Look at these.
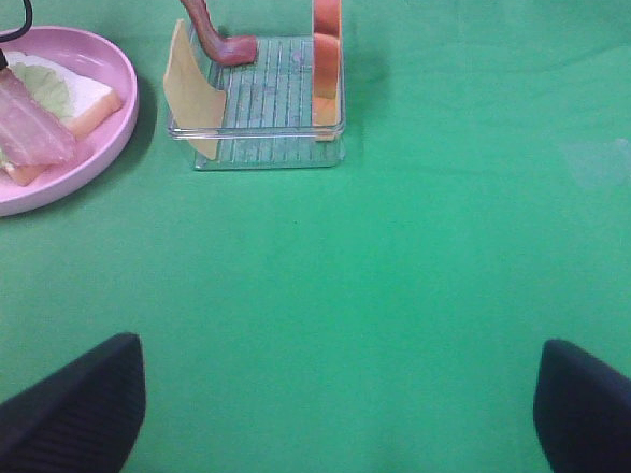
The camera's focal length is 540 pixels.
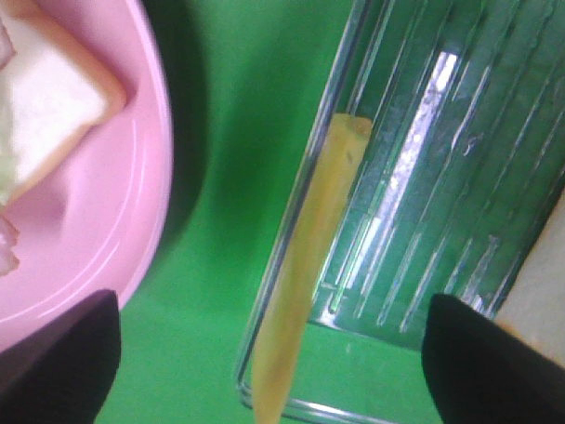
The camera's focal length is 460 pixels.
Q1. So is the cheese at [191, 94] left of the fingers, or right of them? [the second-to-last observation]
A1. Left

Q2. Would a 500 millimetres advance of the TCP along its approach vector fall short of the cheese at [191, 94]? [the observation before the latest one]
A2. No

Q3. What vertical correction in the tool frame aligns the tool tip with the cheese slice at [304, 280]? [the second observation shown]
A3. Up 15 millimetres

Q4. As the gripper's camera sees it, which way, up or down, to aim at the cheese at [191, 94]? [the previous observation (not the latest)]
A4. Up

